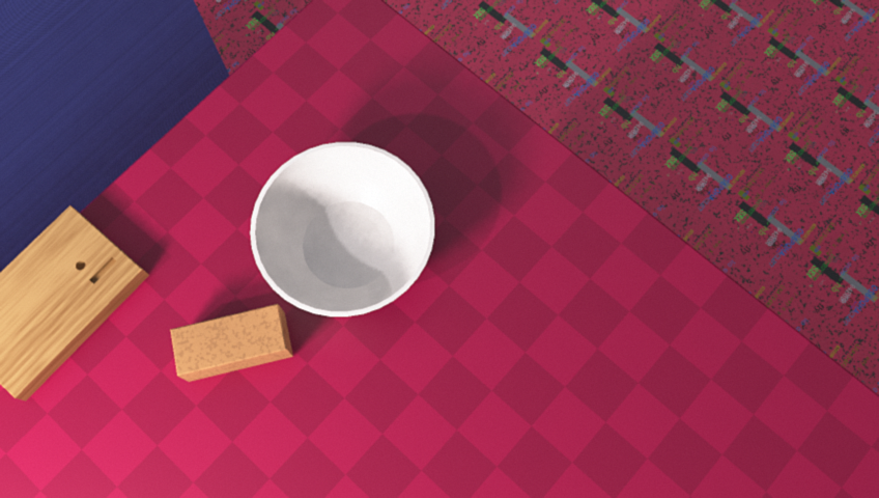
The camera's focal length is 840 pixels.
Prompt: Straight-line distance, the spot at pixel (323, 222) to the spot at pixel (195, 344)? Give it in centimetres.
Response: 12.1 centimetres.

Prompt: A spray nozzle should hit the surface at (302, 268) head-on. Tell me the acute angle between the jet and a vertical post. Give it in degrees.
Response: 37°.

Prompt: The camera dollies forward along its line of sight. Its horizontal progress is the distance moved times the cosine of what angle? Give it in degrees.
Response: 73°.

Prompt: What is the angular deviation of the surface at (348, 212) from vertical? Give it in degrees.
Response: 87°.

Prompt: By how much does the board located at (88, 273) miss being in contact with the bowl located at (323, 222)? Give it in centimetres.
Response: 8.4 centimetres.

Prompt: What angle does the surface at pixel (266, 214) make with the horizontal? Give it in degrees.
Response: 69°.

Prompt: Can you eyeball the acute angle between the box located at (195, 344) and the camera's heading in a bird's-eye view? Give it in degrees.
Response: 76°.

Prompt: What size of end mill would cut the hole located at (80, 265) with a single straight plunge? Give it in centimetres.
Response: 0.7 centimetres.

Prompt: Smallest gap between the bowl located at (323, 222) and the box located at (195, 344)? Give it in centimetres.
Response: 0.9 centimetres.

